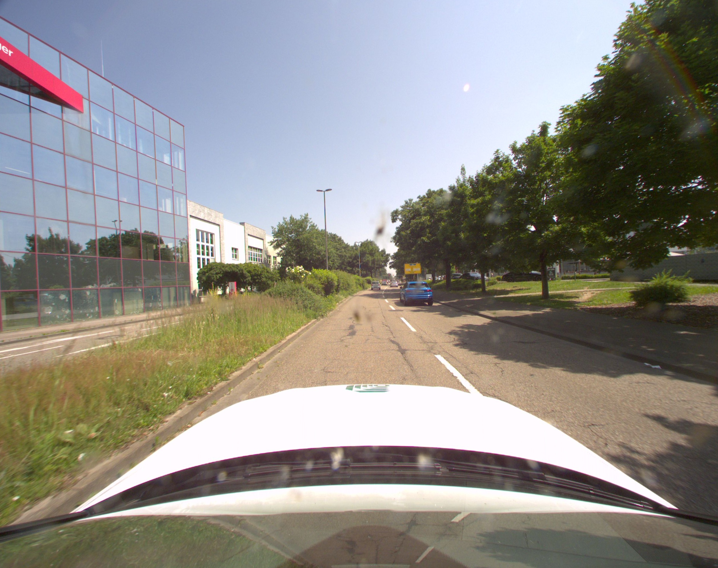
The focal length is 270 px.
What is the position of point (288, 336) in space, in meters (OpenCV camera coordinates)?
(-1.98, 1.39, 7.05)

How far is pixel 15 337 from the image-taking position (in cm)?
1018

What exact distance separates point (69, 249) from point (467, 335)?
25.6 metres

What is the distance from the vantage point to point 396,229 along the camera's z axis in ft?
106

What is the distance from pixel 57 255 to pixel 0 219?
9.79 feet

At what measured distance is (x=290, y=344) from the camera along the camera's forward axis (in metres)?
6.54

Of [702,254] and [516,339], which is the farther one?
[702,254]

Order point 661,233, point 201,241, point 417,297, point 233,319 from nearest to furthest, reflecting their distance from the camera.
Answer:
point 233,319 → point 661,233 → point 417,297 → point 201,241

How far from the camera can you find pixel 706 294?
1061 cm

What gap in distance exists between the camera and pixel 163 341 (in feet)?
19.0

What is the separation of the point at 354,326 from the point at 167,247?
25894 mm

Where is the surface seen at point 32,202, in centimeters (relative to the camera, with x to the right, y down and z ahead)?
(-2061, -488, 1669)

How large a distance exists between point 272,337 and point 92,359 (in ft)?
10.0

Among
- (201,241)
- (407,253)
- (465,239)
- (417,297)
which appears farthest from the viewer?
(201,241)

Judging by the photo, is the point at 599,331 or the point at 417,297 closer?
the point at 599,331

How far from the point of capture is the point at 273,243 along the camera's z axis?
5502 centimetres

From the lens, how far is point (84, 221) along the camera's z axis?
62.9ft

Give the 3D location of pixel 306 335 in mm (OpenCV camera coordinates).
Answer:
(-1660, 1503, 7714)

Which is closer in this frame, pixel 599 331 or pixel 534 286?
pixel 599 331

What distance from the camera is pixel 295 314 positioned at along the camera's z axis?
9465mm

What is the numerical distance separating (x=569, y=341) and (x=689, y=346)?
6.05ft

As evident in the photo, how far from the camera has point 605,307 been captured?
10228mm

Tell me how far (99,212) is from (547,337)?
2835 cm
